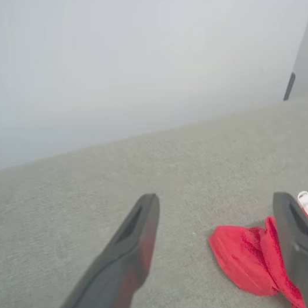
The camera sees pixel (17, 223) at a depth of 14 inches.
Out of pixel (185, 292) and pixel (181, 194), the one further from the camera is pixel (181, 194).
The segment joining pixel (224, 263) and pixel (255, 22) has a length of 20 inches.
